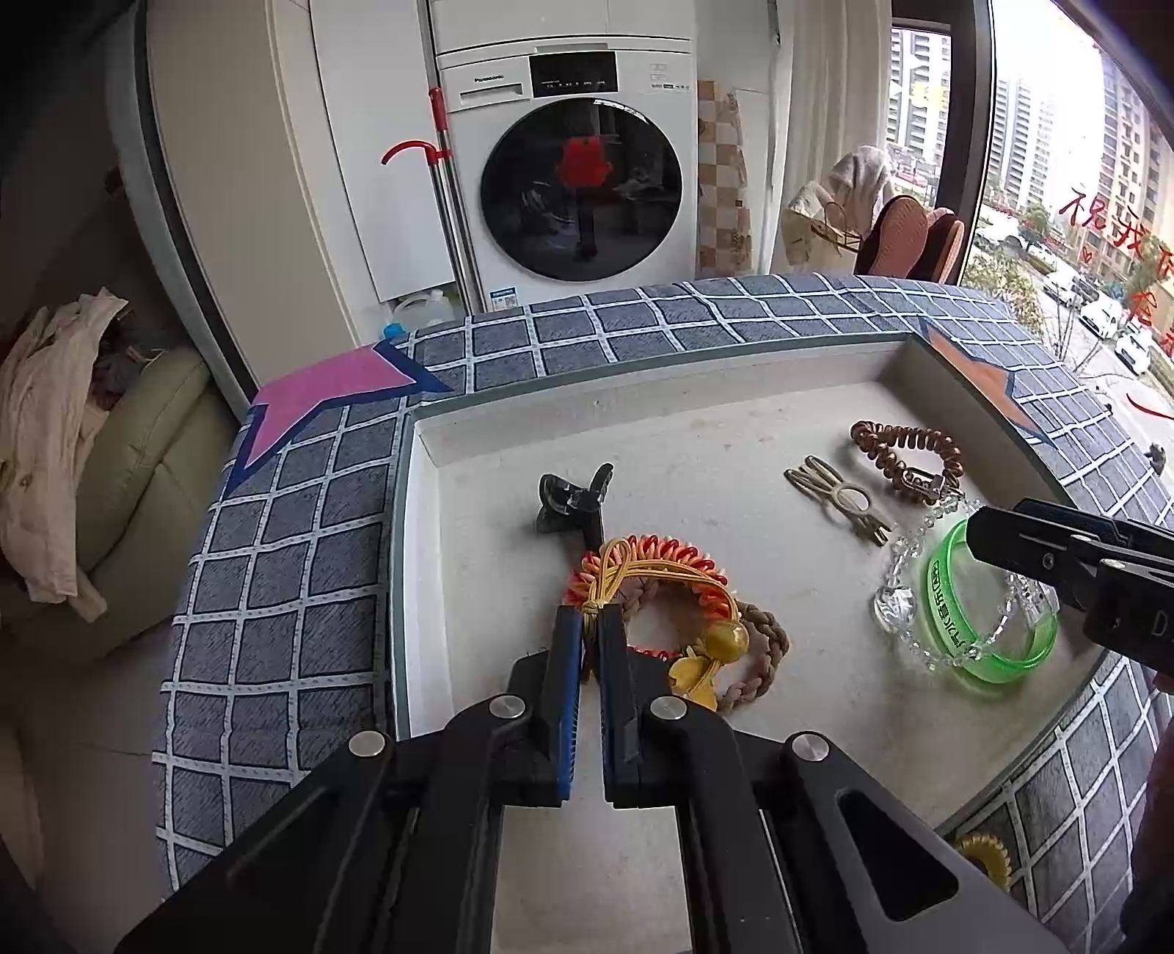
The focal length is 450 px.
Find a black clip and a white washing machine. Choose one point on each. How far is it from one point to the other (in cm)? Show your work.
Black clip: at (569, 508), depth ≈ 16.3 cm
White washing machine: at (577, 144), depth ≈ 79.6 cm
Difference in the image plane ≈ 81.8 cm
Depth difference = 79.6 - 16.3 = 63.3 cm
Distance = sqrt(difference in the image plane^2 + depth difference^2) = sqrt(81.8^2 + 63.3^2) = 103.4 cm
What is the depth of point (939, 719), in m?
0.112
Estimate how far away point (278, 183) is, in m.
0.483
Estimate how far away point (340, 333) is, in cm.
74.5
